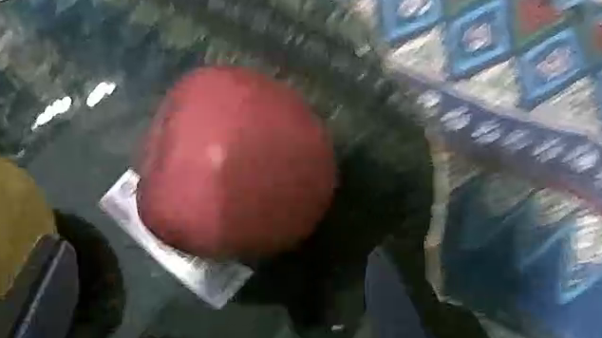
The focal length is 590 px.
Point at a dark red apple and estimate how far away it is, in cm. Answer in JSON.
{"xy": [239, 168], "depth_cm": 17.1}
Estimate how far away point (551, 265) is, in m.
0.173
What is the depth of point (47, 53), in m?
0.268
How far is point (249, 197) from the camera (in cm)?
17.2
